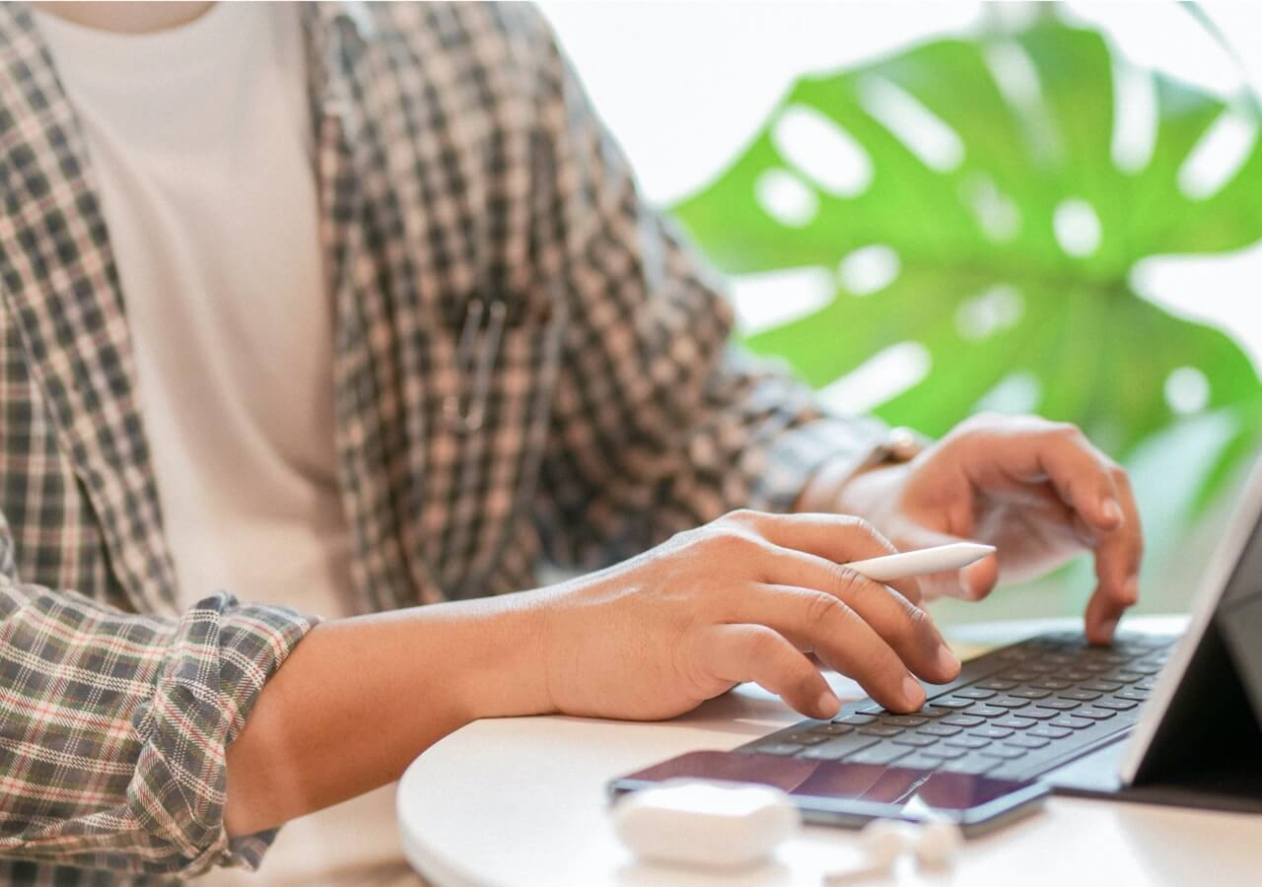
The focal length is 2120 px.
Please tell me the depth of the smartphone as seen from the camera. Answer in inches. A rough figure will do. 27 in
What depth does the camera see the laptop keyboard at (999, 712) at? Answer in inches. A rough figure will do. 31 in
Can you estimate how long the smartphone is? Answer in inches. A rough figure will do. 5 in
